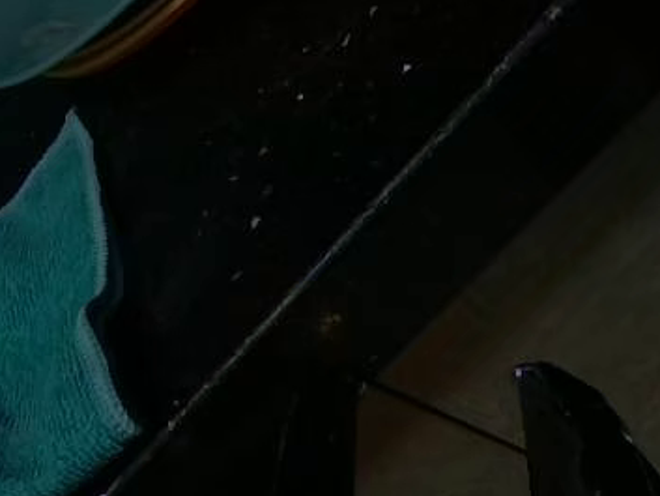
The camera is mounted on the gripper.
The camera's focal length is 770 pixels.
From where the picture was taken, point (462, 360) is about 238mm away.
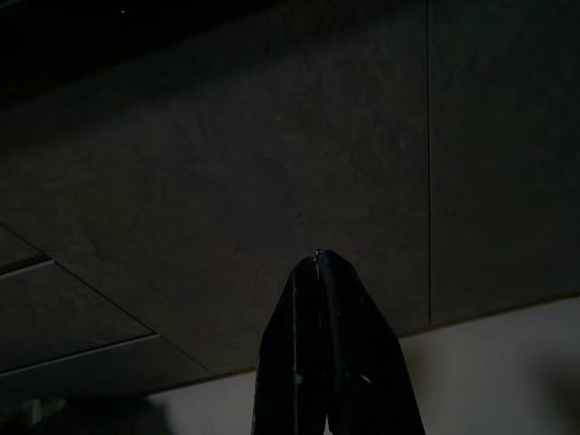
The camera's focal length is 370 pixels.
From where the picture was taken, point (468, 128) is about 383mm away.
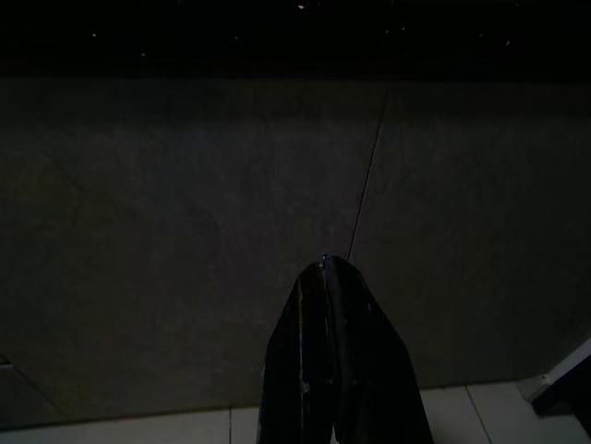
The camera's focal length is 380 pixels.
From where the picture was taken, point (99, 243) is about 398mm away.
